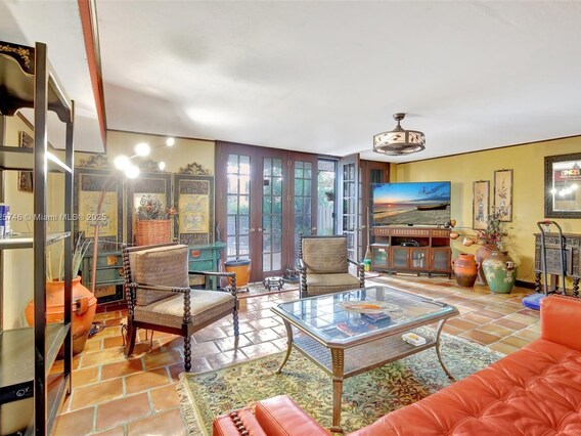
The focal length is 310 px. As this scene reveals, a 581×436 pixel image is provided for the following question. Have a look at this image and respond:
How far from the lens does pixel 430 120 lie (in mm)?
3473

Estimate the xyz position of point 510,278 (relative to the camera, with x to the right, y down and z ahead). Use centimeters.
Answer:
(320, 88, 430)

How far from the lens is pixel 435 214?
17.9 ft

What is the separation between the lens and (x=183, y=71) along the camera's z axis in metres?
2.31

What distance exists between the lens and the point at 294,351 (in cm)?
260

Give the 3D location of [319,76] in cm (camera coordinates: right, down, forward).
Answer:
(23, -111, 238)

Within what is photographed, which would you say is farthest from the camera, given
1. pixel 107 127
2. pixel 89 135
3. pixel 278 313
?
pixel 107 127

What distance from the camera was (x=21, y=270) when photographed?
2.28m

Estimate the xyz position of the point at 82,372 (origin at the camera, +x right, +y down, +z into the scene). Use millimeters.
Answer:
(-1537, 1141, 2329)

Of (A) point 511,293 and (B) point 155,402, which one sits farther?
(A) point 511,293

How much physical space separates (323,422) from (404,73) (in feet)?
7.97

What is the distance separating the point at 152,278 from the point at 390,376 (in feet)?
6.65

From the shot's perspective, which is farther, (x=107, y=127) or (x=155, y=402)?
(x=107, y=127)

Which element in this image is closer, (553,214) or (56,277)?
(56,277)

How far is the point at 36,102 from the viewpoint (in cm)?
115

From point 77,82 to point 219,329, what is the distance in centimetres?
238

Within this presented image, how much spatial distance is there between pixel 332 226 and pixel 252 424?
5.20m

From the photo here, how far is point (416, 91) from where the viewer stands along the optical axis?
2649mm

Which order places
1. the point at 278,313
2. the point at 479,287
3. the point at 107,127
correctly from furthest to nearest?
the point at 479,287 → the point at 107,127 → the point at 278,313

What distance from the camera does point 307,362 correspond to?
95.0 inches

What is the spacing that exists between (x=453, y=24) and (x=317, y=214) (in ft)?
13.8

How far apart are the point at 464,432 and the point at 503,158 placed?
16.4ft

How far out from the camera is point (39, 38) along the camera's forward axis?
1.33 m
